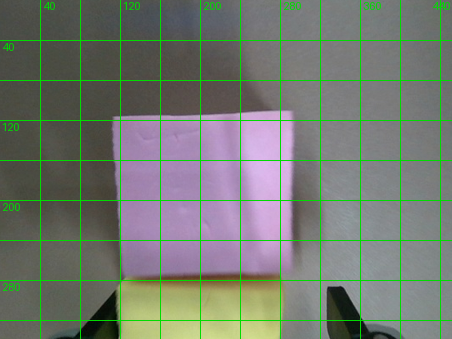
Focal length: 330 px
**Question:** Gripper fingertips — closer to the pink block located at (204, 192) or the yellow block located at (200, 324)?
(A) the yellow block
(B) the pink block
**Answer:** (A) the yellow block

